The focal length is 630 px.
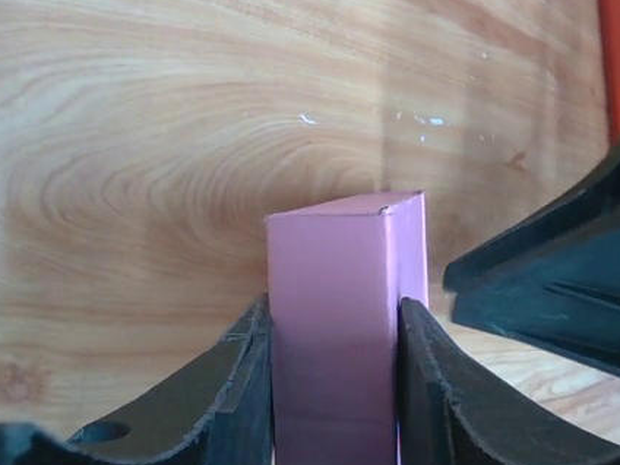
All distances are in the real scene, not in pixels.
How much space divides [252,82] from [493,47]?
158 mm

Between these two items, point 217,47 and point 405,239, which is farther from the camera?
point 217,47

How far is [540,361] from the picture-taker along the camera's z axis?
354mm

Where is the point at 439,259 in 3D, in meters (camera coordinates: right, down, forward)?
(0.059, 0.012, 0.285)

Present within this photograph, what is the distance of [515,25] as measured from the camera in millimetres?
326

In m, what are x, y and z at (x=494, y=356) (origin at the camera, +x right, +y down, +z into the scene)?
(0.095, 0.063, 0.320)

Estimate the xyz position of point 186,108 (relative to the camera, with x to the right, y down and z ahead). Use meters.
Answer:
(-0.037, -0.037, 0.193)

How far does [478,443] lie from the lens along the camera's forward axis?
6.8cm

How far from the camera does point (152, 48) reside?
18.5 centimetres

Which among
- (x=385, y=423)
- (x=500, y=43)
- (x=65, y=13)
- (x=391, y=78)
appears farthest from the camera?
(x=500, y=43)

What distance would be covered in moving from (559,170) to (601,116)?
0.073 metres

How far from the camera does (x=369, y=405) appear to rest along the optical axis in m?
0.123

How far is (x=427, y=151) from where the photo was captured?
27.6 cm

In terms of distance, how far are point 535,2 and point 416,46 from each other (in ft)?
0.384

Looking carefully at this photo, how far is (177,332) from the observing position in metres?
0.192

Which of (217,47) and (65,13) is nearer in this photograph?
(65,13)

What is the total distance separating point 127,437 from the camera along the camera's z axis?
0.071 m

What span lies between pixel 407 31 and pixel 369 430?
0.626ft

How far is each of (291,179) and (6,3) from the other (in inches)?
3.98

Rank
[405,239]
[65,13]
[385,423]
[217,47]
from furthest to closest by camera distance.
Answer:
[217,47] → [65,13] → [405,239] → [385,423]

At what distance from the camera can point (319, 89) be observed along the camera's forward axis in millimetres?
230

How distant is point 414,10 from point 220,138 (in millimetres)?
118

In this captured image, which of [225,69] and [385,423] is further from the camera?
[225,69]
